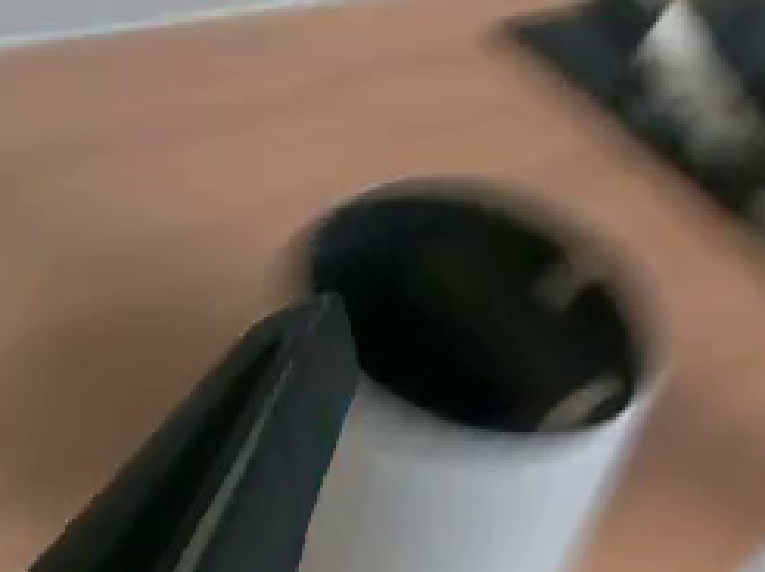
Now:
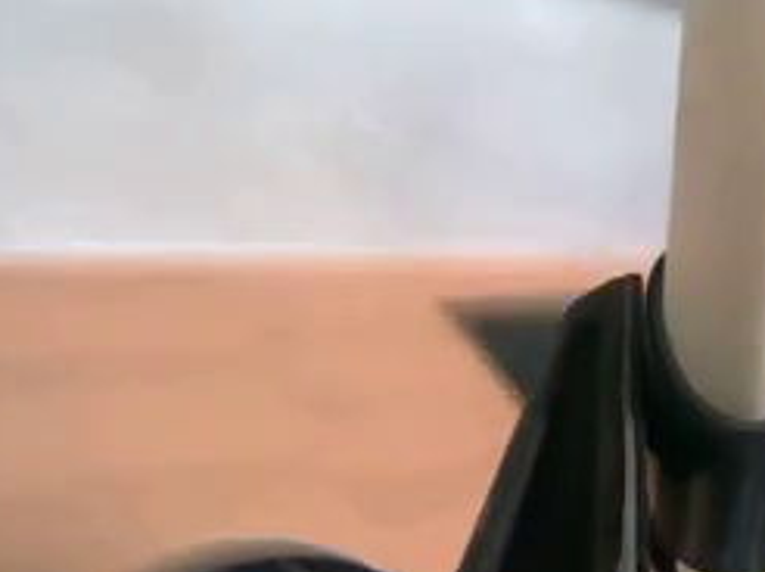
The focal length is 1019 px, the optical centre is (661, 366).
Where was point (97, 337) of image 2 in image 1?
[161, 111]
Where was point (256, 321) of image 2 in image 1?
[298, 75]
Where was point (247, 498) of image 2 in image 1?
hidden
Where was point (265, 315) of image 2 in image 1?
[305, 69]
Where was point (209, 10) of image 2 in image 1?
out of view
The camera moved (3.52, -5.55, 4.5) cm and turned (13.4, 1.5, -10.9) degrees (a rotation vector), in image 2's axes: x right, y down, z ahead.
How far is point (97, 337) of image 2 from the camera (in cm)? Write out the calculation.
In image 1: (161, 111)
Lens distortion: small
Corrected for the turn = (161, 111) rotated by (-13.4, -1.5, 10.9) degrees = (182, 262)
Shift in x = 182 - 97 = 85 px
Pixels from centre = 182 - 661 = -479 px
Depth = (focal length · move right - pixels from centre · move ahead) / shift = (1019 · 3.52 - (-479) · 4.5) / 85 = (3586.88 - (-2155.5)) / 85 = 5742.38 / 85 = 67.6 cm
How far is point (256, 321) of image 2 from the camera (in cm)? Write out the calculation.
In image 1: (298, 75)
Lens distortion: small
Corrected for the turn = (298, 75) rotated by (-13.4, -1.5, 10.9) degrees = (322, 255)
Shift in x = 322 - 256 = 66 px
Pixels from centre = 322 - 661 = -339 px
Depth = (focal length · move right - pixels from centre · move ahead) / shift = (1019 · 3.52 - (-339) · 4.5) / 66 = (3586.88 - (-1525.5)) / 66 = 5112.38 / 66 = 77.5 cm
